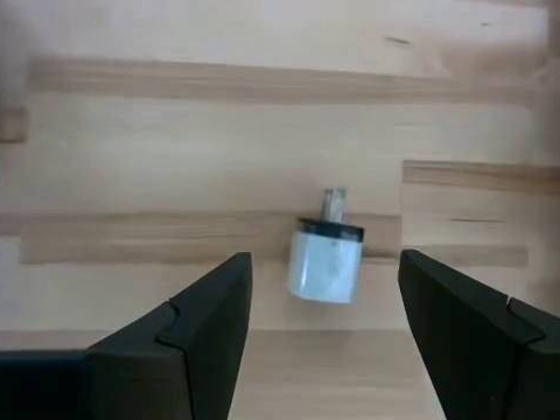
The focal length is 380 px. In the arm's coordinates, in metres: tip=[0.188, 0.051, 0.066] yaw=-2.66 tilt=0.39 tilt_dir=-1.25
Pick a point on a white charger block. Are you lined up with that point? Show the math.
White charger block: at (326, 254)
Going straight down, the gripper lands at: (317, 256)
Offset right in the picture ~ 0.004 m
Offset up in the picture ~ 0.000 m
Picture right, in the arm's axes = (cos(yaw), sin(yaw)) = (cos(-2.66), sin(-2.66)) = (-0.886, -0.463)
Picture up, in the arm's axes = (-sin(yaw), cos(yaw)) = (0.463, -0.886)
Move = offset right * picture right + offset up * picture up = 0.004 * (-0.886, -0.463) + 0.000 * (0.463, -0.886) = (-0.004, -0.002) m
New position = tip + move = (0.188, 0.051) + (-0.004, -0.002) = (0.184, 0.049) m
Length of the move = sqrt((-0.004)**2 + (-0.002)**2) = 0.004 m
Lined up (within 0.02 m)? 0.004 < 0.02, so yes
